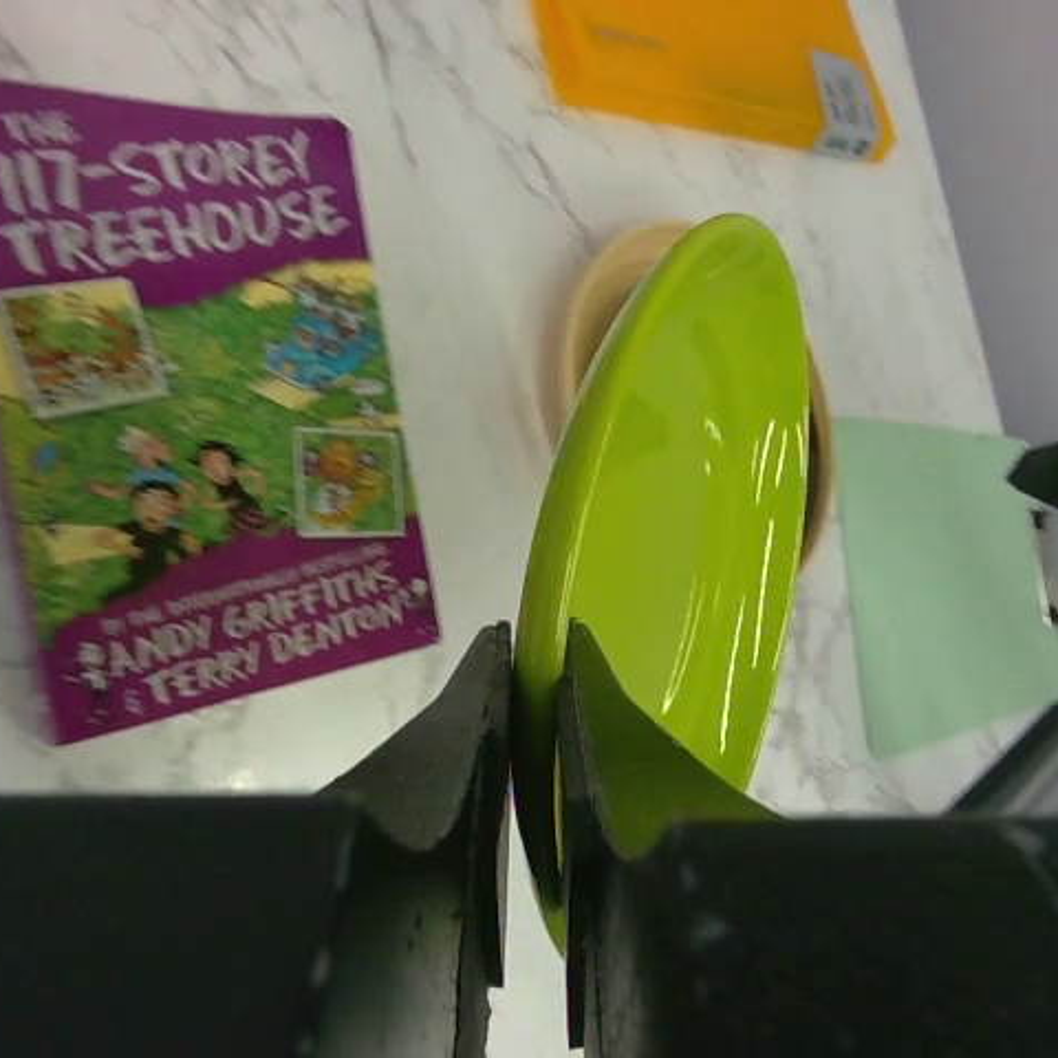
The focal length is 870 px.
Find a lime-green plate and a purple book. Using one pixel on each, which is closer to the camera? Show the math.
Lime-green plate: pixel (666, 545), depth ~ 19.7 cm
Purple book: pixel (170, 292), depth ~ 27.5 cm
Compare the depths: 19.7 < 27.5
Closer: lime-green plate
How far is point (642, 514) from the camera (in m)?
0.185
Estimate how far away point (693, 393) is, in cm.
19.1
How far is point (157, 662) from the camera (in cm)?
25.9
